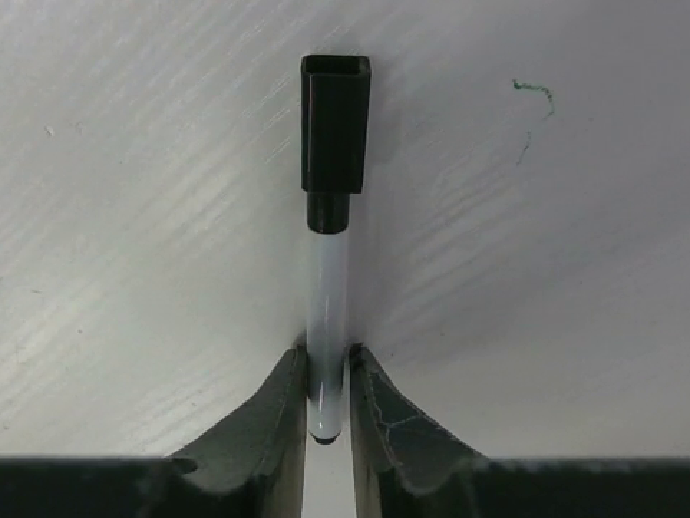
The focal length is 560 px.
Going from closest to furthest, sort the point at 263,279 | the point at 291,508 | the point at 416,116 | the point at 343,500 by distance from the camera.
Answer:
the point at 291,508 < the point at 416,116 < the point at 263,279 < the point at 343,500

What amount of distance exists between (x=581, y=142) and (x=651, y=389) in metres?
0.083

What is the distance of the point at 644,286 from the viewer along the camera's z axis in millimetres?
138

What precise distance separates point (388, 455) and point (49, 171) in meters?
0.091

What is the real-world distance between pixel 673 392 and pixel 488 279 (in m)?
0.073

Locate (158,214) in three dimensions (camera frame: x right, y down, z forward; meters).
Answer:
(-0.041, -0.010, 0.123)

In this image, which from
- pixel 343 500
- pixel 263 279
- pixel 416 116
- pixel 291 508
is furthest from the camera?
pixel 343 500

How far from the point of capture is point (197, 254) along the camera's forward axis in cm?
12.9

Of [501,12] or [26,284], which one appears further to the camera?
[26,284]

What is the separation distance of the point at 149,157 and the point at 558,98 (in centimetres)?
8.3

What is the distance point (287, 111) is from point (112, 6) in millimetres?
36

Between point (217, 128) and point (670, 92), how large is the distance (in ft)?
0.293

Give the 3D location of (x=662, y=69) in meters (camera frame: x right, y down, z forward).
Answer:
(0.060, -0.036, 0.109)

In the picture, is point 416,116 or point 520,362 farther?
point 520,362

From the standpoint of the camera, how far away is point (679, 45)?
107 millimetres

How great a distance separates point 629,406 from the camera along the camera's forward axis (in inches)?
6.37

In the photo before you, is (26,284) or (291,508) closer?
(291,508)

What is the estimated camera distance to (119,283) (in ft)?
0.436

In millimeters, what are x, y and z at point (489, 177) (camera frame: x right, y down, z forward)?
(31, -17, 120)

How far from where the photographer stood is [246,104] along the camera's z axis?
0.110m

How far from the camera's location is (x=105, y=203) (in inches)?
4.78

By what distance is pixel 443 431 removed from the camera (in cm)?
8.9

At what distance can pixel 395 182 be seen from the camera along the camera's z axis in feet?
0.396
